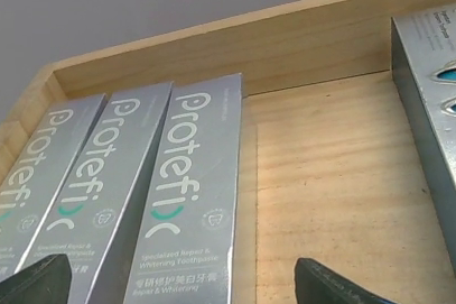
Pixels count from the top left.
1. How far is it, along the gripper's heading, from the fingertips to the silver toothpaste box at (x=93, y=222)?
Around 1.7 inches to go.
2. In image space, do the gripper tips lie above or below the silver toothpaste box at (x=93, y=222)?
In the photo, the gripper tips are below the silver toothpaste box at (x=93, y=222).
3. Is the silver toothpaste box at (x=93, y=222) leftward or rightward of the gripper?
I'd say left.
